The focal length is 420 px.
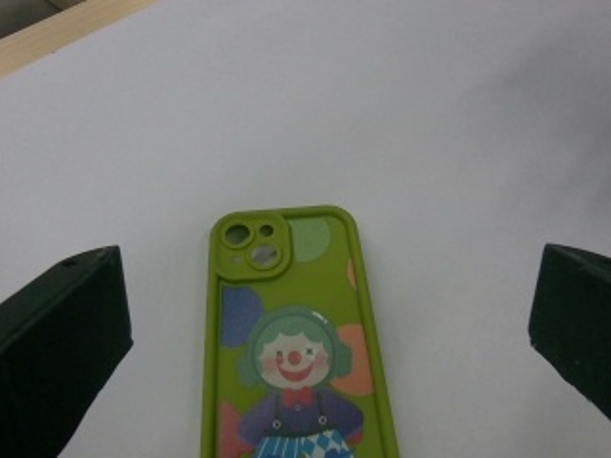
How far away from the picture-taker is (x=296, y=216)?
21.9cm

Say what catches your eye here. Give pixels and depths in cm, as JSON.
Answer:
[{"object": "green phone case", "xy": [293, 334], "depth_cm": 18.5}]

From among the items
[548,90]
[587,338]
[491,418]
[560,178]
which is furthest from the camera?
[548,90]

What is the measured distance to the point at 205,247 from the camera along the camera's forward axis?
8.85 inches

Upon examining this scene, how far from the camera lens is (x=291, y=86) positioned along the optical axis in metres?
0.306

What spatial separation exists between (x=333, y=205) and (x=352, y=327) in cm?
6.6

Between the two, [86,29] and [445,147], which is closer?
[445,147]

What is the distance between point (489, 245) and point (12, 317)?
0.219m

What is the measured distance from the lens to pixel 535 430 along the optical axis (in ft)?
0.559

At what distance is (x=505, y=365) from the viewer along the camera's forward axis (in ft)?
0.613

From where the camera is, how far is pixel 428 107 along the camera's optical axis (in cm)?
29.1

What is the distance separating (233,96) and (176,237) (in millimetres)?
125

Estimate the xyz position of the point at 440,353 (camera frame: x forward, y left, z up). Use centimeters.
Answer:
(19.1, -6.2, -5.8)

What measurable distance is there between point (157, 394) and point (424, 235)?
0.156m

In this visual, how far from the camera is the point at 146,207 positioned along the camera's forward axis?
24.1 cm

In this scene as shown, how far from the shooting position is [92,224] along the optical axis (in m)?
0.234

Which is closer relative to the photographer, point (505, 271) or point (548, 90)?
point (505, 271)

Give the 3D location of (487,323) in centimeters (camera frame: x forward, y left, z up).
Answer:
(20.0, -8.7, -4.5)
